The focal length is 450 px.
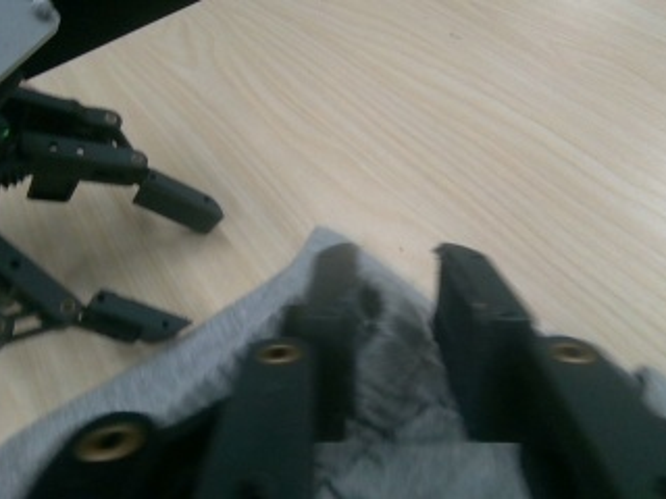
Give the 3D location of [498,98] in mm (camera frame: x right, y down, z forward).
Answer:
(101, -92, 271)

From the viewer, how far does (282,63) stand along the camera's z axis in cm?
32.0

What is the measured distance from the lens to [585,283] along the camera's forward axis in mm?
200

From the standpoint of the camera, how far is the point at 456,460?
0.534ft

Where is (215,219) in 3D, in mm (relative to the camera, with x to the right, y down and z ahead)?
(-60, -16, 236)

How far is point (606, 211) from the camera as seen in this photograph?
218 millimetres

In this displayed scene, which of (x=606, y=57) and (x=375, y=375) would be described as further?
(x=606, y=57)

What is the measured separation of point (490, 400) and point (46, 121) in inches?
8.27

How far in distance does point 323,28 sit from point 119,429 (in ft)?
1.098

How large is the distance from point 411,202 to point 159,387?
149mm

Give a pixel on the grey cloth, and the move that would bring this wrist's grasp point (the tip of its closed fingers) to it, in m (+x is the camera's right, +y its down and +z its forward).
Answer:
[373, 312], offset (0.003, 0.020, 0.077)

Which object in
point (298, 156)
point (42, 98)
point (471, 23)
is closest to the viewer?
point (42, 98)

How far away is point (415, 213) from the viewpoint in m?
0.235

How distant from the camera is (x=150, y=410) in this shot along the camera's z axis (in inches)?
7.64

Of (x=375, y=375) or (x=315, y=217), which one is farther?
(x=315, y=217)

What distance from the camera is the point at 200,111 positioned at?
30.4 cm

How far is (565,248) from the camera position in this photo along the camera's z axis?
0.692ft

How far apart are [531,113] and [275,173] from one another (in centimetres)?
15.4
